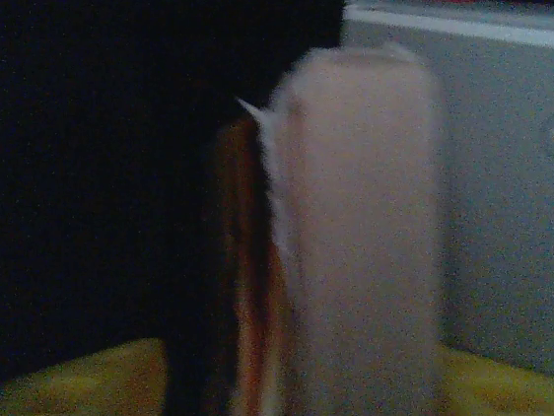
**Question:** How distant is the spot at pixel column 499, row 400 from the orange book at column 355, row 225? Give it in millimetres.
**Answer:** 43 mm

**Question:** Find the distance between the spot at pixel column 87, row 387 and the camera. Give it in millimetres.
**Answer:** 70 mm

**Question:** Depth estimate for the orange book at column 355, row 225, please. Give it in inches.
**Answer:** 2.4 in

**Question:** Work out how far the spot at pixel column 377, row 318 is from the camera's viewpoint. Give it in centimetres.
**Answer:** 6.4 cm

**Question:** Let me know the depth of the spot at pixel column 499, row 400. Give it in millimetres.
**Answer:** 69 mm

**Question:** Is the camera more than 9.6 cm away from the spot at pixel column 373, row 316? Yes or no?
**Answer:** no

